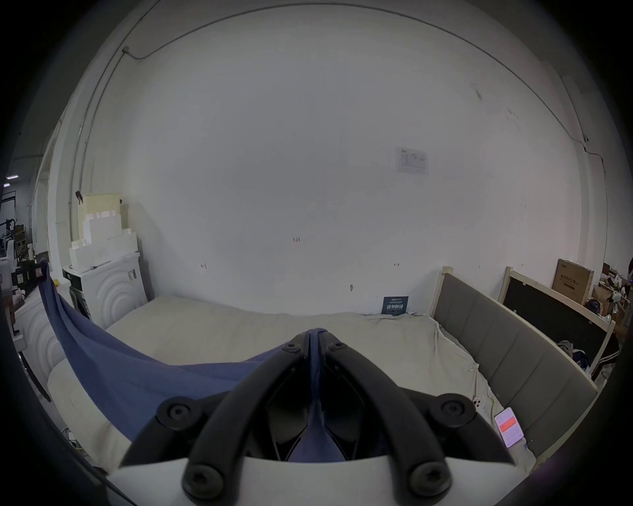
camera to the point at (352, 126) distance pls
A rough figure will do. Write numbers in words.
Ninety-two centimetres.
From where this photo was taken, how far away is the point at (223, 132)? A rough figure will do. Write numbers in words.
Ninety-three centimetres.
Is the point at (174, 131) more distant from the camera than 200 centimetres? Yes or no?
No.
For this image, determine the depth of the point at (290, 137). A rough figure will do. Write numbers in words.
Ninety-four centimetres.
How far is the point at (352, 126) from the point at (177, 273)? A rough figure will do. Write numbers in words.
One hundred fifty-five centimetres.
Which is the closer of the two, the point at (283, 364) or the point at (177, 273)?
The point at (283, 364).
What distance separates the point at (338, 307) from the camera? A rough figure will do. Write numbers in words.
One hundred fifteen centimetres.
